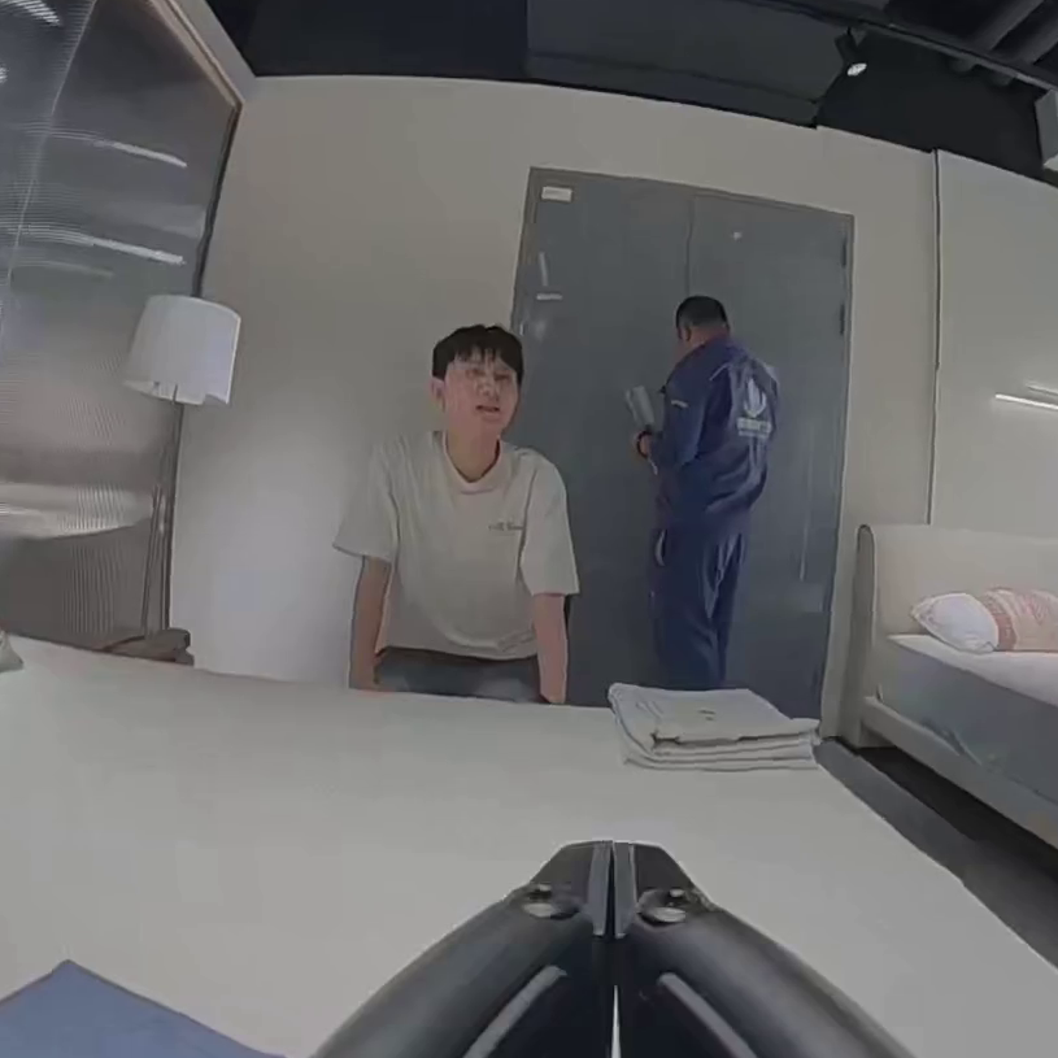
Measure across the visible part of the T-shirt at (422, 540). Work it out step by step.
True size ≈ 49.6 cm
Endpoints: (339, 529), (573, 560)
Size in the image = √((573 − 339)² + (560 − 529)²) = 236 px
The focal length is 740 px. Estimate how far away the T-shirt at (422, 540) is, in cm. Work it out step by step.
Distance from the camera = focal length × true size / size in the image = 740 × 49.6 / 236 = 155.5 cm
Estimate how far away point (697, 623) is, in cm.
237.0
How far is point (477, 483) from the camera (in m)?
1.511
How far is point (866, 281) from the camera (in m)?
3.063
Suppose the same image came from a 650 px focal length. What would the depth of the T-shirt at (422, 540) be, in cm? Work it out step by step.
Distance from the camera = focal length × true size / size in the image = 650 × 49.6 / 236 = 136.6 cm
